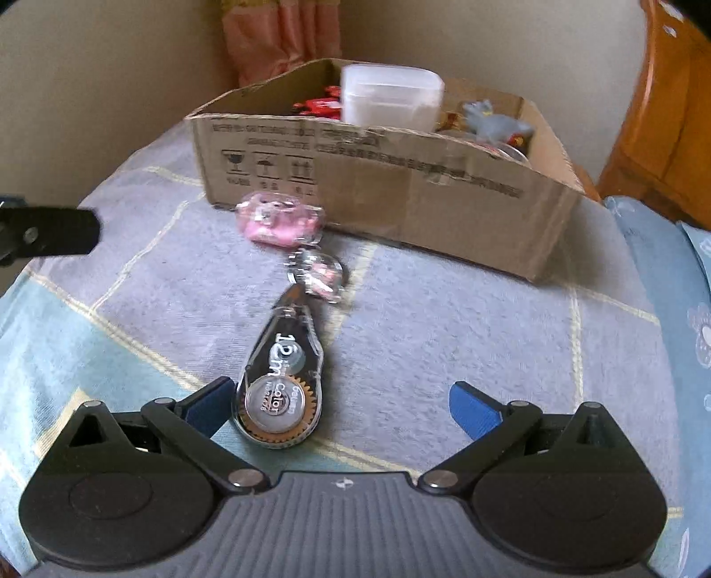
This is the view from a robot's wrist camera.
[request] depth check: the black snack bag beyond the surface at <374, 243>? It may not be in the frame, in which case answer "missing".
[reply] missing
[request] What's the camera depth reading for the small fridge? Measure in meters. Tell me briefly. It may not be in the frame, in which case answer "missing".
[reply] missing
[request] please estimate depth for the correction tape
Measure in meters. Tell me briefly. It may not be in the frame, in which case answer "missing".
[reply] Depth: 0.133 m.
